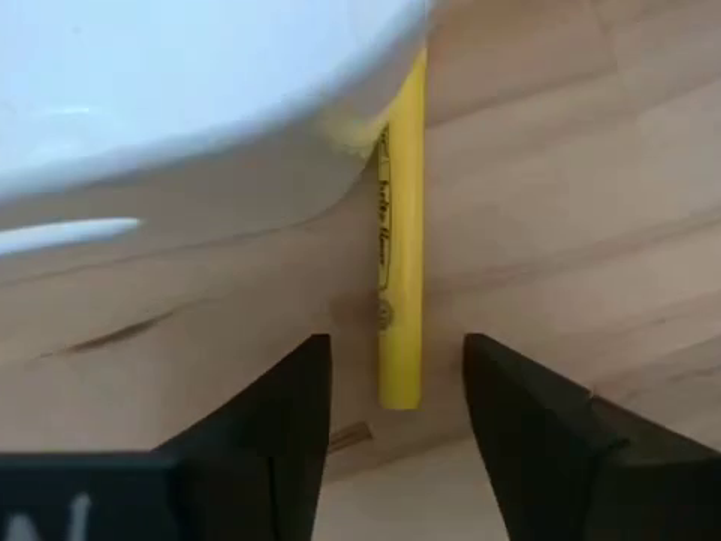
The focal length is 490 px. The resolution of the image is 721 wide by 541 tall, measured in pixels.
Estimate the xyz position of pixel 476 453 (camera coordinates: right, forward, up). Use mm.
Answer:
(26, 109, -41)

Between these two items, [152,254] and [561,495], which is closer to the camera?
[561,495]

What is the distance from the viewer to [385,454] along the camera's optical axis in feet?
0.360

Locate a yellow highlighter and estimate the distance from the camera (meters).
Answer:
(397, 286), 0.106 meters

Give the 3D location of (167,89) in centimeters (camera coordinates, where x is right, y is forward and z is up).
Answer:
(-4.4, 11.0, 4.1)

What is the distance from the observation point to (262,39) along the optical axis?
0.110 metres

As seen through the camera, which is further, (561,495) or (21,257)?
(21,257)

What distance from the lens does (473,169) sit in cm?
11.1

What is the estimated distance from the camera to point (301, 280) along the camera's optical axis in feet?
0.364

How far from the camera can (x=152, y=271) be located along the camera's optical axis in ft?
0.367

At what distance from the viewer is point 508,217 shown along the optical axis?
0.110 m

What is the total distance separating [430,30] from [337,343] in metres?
0.075

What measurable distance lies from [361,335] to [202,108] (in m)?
0.063

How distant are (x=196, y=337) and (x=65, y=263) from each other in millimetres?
34

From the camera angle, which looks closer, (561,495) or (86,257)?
(561,495)

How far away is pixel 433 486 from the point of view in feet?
0.358

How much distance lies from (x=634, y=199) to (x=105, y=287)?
0.403 feet

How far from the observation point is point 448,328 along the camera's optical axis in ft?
0.361
